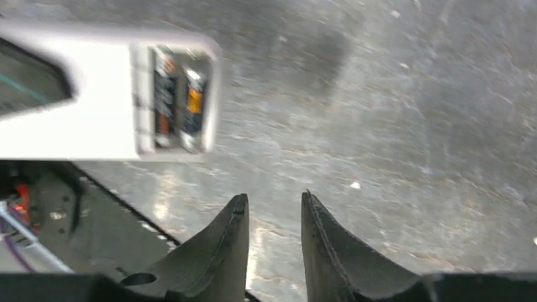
<question>Left or right: which way must the jaws travel to line up with the small dark cylindrical battery near (167, 71)?</question>
<answer>left</answer>
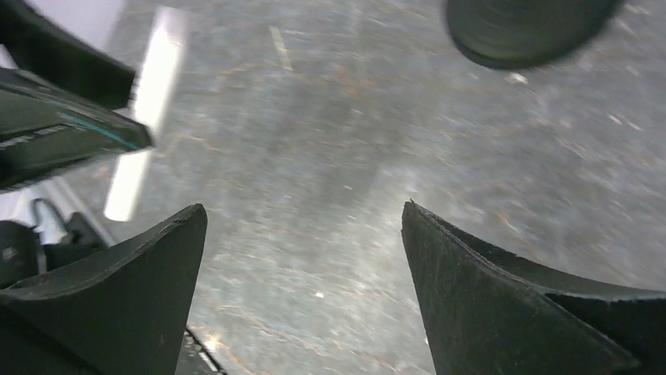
<question>Left or right: which way must the jaws travel to line up with the black stand near (529, 8)?</question>
<answer>right</answer>
